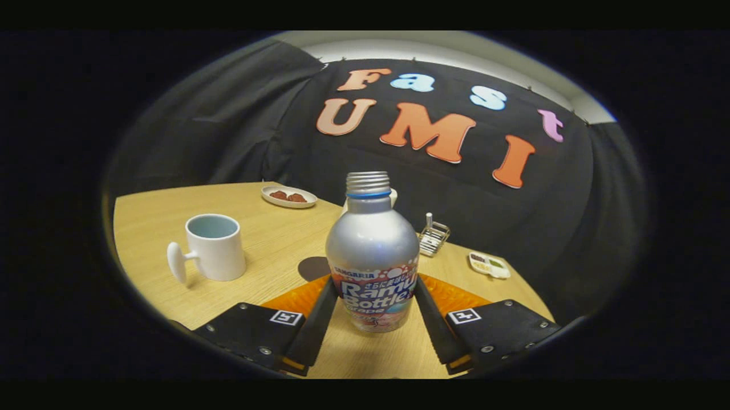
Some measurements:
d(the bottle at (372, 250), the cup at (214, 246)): 7 inches
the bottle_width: 2 inches
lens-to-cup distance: 6 inches
